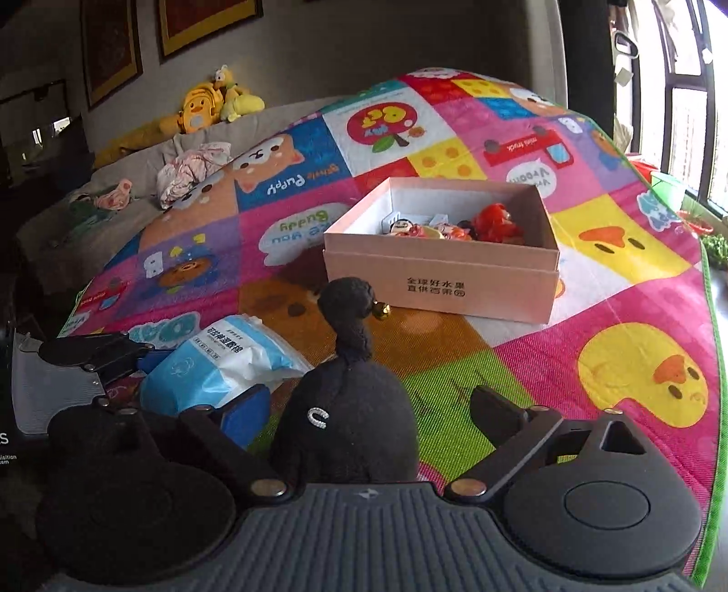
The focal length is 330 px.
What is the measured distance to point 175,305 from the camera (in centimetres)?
35.2

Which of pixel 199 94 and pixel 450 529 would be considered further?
pixel 199 94

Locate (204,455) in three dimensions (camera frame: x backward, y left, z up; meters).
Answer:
(-0.066, 0.038, -0.034)

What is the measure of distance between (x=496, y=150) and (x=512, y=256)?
351 mm

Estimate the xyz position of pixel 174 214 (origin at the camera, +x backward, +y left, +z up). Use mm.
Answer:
(-510, 339, 160)

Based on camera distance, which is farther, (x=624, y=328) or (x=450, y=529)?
(x=624, y=328)

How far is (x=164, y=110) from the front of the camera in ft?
4.645

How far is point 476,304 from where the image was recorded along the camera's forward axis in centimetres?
27.0

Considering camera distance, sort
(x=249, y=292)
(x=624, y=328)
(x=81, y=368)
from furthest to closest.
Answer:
(x=249, y=292) > (x=624, y=328) > (x=81, y=368)

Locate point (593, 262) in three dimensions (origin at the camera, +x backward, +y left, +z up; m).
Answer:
(-0.323, -0.256, 0.050)

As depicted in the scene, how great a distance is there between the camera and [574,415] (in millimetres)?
183

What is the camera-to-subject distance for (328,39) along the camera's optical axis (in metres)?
1.107

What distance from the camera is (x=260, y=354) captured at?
215 millimetres

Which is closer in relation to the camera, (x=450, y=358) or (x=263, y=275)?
(x=450, y=358)

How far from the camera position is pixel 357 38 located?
1.082m

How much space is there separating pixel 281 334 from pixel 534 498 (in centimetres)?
26.2

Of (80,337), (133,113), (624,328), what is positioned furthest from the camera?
(133,113)

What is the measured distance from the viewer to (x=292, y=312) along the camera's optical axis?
1.031 feet

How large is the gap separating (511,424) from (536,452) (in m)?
0.031

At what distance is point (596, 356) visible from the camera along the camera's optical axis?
0.220m

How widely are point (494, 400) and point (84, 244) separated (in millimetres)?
1589

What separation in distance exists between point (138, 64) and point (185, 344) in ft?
7.263

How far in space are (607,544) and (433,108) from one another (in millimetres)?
659
